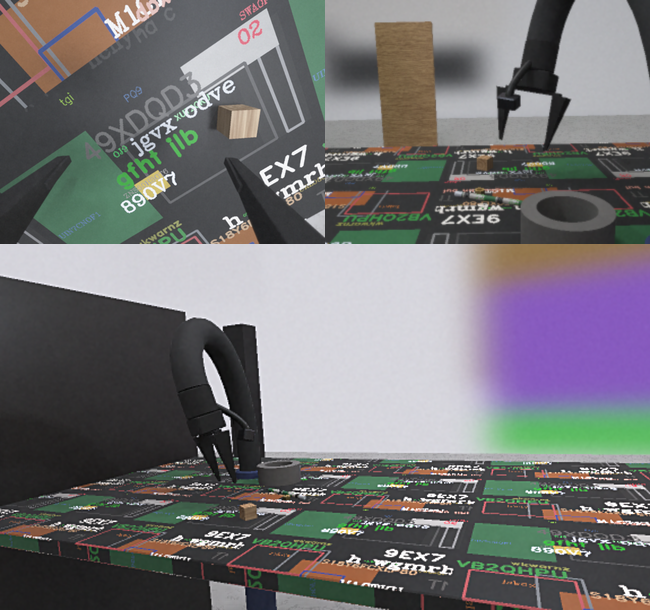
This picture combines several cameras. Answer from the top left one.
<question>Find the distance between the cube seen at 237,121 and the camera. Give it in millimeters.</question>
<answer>127 mm</answer>
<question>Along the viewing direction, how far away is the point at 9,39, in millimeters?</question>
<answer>116 mm</answer>
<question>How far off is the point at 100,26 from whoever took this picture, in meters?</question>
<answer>0.120 m</answer>
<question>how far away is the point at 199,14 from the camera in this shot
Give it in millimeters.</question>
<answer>124 mm</answer>
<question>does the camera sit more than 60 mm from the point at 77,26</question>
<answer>yes</answer>
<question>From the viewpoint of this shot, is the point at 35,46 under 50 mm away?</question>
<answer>no</answer>
